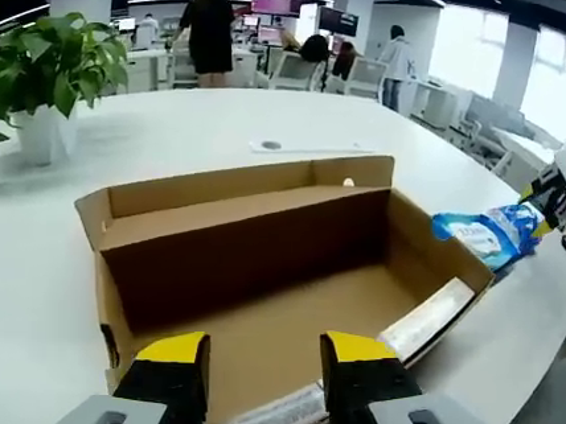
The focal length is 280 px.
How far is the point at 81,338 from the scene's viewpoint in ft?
0.602

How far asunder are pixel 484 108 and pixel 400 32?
1.796 metres

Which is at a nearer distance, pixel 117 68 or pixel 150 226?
pixel 150 226

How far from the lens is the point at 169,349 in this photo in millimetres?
86

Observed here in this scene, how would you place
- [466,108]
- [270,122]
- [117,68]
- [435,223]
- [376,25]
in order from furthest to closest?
[376,25], [466,108], [270,122], [117,68], [435,223]

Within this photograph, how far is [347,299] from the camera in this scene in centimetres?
27.2

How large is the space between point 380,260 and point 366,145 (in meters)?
0.408

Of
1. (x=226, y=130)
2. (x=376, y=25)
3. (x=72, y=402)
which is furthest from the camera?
(x=376, y=25)

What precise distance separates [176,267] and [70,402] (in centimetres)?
15.6

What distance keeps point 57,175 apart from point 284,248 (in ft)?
1.459

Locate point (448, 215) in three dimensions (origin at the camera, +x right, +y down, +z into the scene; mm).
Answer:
(250, 6, 367)

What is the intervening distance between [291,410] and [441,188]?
0.533 meters

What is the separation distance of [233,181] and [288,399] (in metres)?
0.276

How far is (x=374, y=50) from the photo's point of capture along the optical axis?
566.1 centimetres

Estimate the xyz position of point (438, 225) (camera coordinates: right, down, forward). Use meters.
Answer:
(0.154, 0.013, 0.247)

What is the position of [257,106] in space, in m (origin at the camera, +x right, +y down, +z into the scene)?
(-0.078, -0.329, 0.823)

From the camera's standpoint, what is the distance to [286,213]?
0.774ft

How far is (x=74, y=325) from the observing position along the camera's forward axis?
0.191m

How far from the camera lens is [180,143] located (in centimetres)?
53.1

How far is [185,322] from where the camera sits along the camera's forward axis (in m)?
0.224

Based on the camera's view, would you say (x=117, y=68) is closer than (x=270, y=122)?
Yes

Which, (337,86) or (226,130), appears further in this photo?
(337,86)

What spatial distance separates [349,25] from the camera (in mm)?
3274
